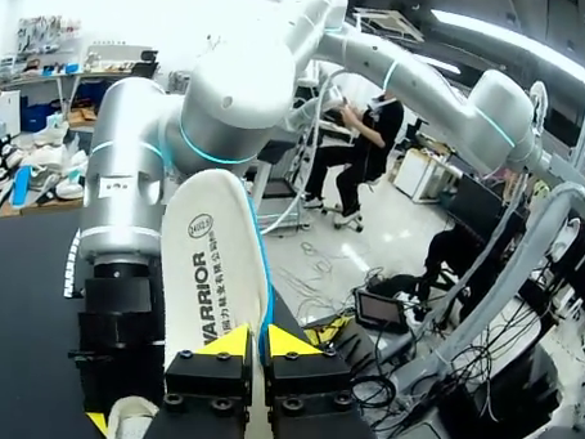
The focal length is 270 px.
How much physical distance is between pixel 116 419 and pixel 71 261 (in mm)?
172

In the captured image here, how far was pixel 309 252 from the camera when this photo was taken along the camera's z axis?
1938 mm

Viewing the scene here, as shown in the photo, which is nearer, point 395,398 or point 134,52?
point 395,398

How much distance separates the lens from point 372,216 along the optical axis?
2818 millimetres

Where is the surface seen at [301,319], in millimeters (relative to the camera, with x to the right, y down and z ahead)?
(57, 536, 1390)

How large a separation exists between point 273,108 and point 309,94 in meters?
1.75

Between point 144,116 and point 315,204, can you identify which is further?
point 315,204

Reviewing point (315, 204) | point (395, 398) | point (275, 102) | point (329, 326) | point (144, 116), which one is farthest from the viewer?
point (315, 204)

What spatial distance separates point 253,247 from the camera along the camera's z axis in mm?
125

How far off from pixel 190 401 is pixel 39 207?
3.684 ft

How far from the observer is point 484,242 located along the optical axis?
97.4 cm

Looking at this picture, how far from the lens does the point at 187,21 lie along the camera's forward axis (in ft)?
10.50

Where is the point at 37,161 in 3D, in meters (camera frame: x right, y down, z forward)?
(-1.103, -0.275, 0.781)

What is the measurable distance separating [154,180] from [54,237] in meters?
0.32

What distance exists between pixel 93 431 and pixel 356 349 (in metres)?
1.04

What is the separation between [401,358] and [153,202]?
1269 millimetres

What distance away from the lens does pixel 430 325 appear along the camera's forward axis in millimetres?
1033

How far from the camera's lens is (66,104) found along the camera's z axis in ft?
8.23

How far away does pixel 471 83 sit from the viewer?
4.32m

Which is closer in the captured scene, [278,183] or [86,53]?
[278,183]

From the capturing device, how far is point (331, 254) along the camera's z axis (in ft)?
6.58

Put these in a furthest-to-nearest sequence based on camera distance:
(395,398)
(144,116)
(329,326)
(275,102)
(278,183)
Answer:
(278,183)
(329,326)
(395,398)
(144,116)
(275,102)

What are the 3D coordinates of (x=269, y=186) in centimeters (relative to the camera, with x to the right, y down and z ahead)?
(-15.3, -22.5, 181.3)
